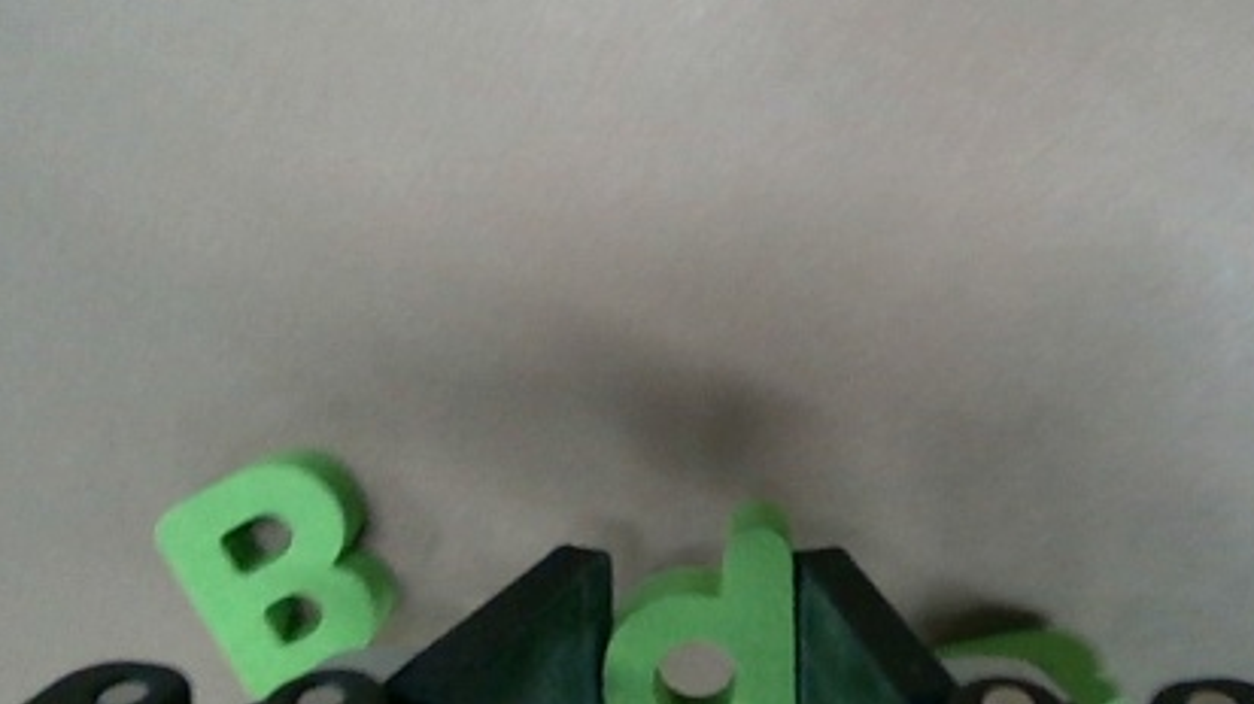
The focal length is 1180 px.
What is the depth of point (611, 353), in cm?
16.9
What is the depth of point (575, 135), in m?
0.166
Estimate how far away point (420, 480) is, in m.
0.169
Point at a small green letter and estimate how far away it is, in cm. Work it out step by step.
Position in the image: (311, 599)
Edge pixels: (197, 611), (360, 529)
Size in pixels = √((360 - 197)² + (611 - 529)²) = 182 px
Physical size ≈ 2.4 cm
Distance from the camera = focal length × physical size / size in pixels = 1180 × 2.4 / 182 = 15.6 cm
